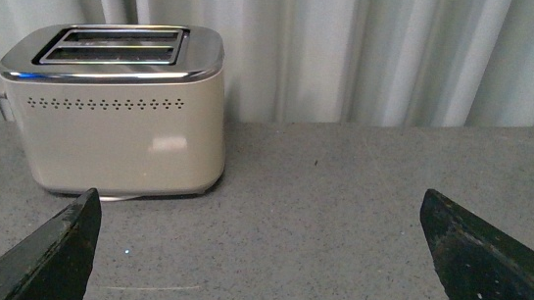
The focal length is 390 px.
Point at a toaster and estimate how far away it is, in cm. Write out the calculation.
Pixel: (117, 104)
Edge pixels: (12, 111), (222, 111)
Size in the image = 222 - 12 = 210 px
Physical size ≈ 23.6 cm
Depth = focal length * physical size / size in the image = 390 * 23.6 / 210 = 43.8 cm
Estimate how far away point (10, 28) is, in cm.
60.6
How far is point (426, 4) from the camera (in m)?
0.552
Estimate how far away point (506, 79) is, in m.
0.619
